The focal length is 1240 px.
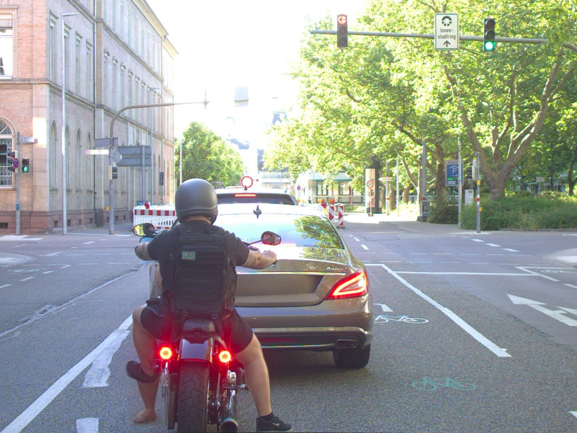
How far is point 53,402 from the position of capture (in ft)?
30.3

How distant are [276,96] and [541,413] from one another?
43.5m

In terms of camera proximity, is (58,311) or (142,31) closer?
(58,311)

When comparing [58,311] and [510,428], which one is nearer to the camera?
[510,428]

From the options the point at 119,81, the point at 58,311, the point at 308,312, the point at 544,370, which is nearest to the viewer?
the point at 308,312

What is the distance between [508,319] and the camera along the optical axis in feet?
51.1

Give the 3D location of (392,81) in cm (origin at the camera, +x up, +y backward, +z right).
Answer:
(747, -6891, 580)

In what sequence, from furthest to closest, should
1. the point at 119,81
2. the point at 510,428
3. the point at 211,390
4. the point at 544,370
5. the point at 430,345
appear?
the point at 119,81 > the point at 430,345 > the point at 544,370 > the point at 510,428 > the point at 211,390

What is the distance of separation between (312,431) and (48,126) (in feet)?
137

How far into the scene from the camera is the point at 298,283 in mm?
9773

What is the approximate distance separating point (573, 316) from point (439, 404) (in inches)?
295

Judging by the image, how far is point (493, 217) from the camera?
55.5m

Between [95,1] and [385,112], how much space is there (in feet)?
72.5

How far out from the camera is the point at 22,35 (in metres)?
48.5

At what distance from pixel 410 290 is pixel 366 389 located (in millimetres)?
10314

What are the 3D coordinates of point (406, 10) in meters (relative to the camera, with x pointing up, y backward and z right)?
(8.72, -52.66, 5.06)

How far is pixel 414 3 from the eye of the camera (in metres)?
57.8

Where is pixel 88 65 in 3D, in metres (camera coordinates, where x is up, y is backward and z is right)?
(6.88, -56.60, -9.17)

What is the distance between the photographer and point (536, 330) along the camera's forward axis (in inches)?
561

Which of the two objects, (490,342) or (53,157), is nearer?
(490,342)

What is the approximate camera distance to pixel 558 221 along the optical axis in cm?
5283

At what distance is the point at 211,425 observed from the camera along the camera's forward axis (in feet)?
22.6

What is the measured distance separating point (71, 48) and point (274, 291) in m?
43.3
